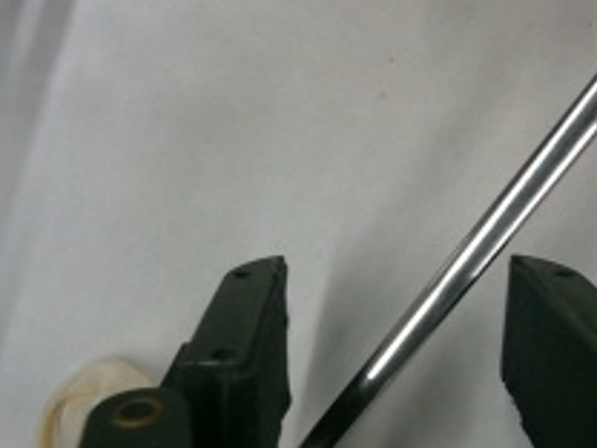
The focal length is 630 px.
Looking at the point at <30, 1> and the metal rod at <486, 236>, the one further back is the point at <30, 1>.
The photo places the point at <572, 323> at a depth of seven centimetres.
The point at <162, 78> appears at a camera distance of fifteen centimetres.
Relative to the camera, the point at <76, 420> sits at a depth of thirteen centimetres.
